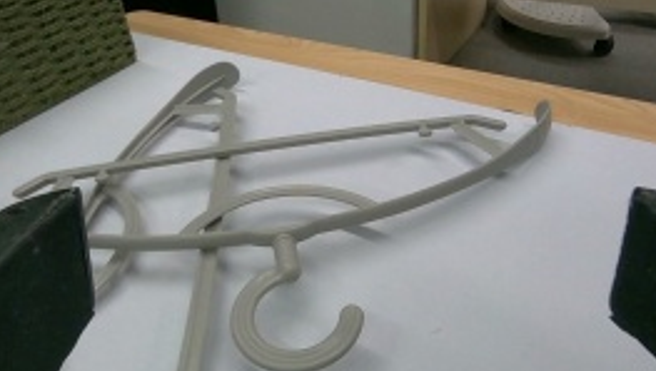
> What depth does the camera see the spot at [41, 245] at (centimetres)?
roughly 7.3 centimetres
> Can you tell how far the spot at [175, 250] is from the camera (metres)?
roughly 0.317 metres
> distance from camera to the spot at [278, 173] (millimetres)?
roughly 390 millimetres
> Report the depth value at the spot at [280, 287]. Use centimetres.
roughly 30.5 centimetres
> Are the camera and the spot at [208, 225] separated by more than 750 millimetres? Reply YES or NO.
NO
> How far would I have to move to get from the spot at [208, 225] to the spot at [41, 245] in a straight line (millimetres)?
roughly 264 millimetres
